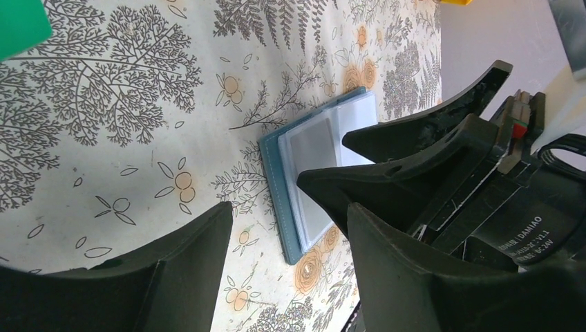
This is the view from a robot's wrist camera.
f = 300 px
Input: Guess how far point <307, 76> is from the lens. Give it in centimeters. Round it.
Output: I'd say 23 cm.
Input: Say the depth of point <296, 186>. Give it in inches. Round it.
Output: 8 in or so.
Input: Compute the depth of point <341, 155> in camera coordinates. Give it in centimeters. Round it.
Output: Approximately 27 cm.
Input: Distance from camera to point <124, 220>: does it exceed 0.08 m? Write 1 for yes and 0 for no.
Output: 1
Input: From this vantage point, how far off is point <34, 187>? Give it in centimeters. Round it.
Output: Its depth is about 10 cm.
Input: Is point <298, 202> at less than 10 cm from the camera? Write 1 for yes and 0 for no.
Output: 0
